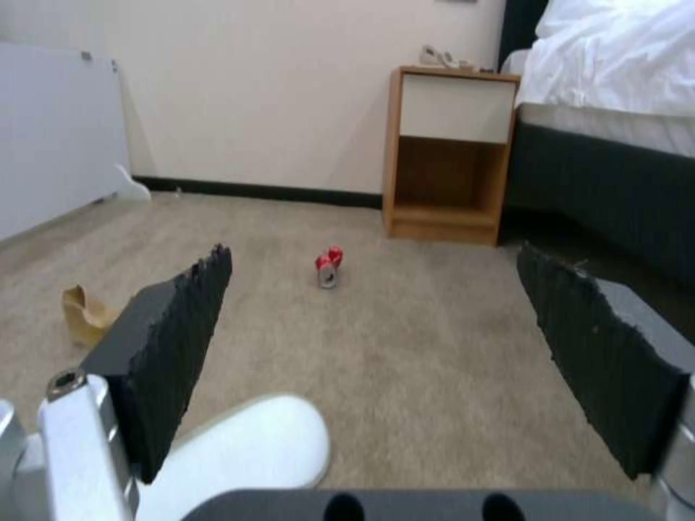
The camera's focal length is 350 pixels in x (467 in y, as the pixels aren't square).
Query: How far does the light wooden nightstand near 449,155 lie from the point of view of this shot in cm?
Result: about 148.4 centimetres
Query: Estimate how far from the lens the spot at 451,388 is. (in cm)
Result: about 65.6 centimetres
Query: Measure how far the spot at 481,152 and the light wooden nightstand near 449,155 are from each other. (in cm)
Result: about 13.5 centimetres
